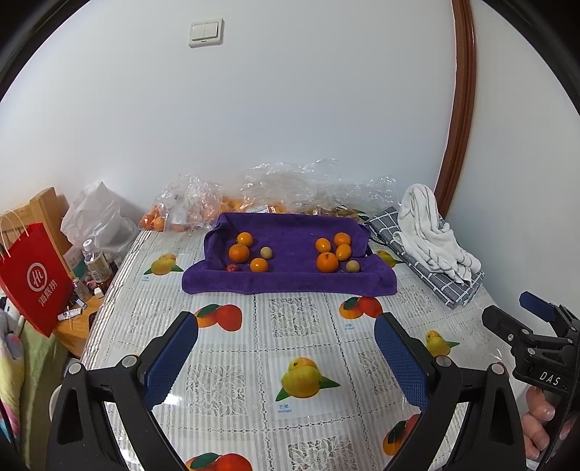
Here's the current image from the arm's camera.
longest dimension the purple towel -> roughly 34.2 centimetres
